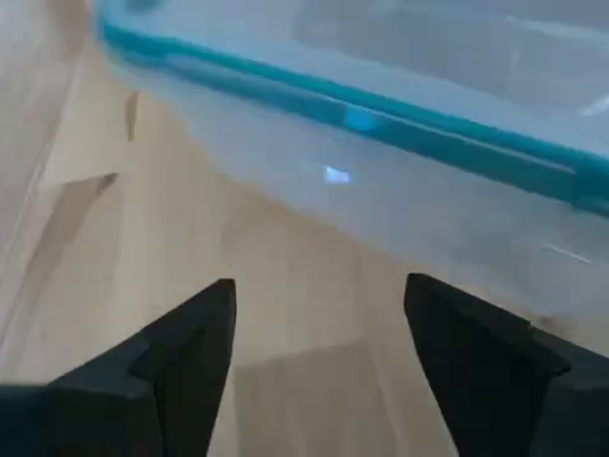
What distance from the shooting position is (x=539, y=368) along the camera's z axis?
6.3 cm

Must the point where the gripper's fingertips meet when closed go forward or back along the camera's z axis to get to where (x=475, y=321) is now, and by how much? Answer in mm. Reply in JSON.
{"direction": "back", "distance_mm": 30}

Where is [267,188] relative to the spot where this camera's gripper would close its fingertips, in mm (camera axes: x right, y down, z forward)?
(-22, -36, 75)

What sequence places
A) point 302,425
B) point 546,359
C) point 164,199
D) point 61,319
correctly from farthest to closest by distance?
1. point 164,199
2. point 61,319
3. point 302,425
4. point 546,359

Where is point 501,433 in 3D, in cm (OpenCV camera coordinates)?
(3.3, 3.4, 7.0)

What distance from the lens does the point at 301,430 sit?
120mm

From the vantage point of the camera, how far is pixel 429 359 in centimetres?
9.5

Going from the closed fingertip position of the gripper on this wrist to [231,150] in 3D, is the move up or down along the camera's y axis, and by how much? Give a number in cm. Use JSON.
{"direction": "up", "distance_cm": 5.7}

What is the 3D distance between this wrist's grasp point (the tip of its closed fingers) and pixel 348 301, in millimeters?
39

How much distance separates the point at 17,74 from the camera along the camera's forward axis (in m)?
0.262

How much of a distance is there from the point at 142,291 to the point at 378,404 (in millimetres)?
93

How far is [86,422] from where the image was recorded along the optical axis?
3.8 centimetres

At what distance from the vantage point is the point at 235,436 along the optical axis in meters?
0.119

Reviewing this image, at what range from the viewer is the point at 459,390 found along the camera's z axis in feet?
0.271

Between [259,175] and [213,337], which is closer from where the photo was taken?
[213,337]

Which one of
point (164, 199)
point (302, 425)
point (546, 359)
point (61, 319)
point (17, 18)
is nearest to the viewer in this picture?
point (546, 359)

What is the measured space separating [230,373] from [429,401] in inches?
2.42

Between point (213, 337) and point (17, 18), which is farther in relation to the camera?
point (17, 18)

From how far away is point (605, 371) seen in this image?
0.063 m

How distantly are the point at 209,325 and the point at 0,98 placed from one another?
0.260 m

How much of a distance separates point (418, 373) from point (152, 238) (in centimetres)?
11.3

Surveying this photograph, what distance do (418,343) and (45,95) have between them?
0.846 ft

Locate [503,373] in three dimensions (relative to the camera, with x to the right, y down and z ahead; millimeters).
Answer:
(33, 24, 69)

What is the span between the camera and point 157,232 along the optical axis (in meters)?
0.169

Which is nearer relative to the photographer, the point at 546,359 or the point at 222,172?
the point at 546,359

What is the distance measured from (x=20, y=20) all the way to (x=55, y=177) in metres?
0.208

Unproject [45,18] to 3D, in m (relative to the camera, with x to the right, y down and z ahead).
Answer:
(-0.203, -0.164, 0.309)
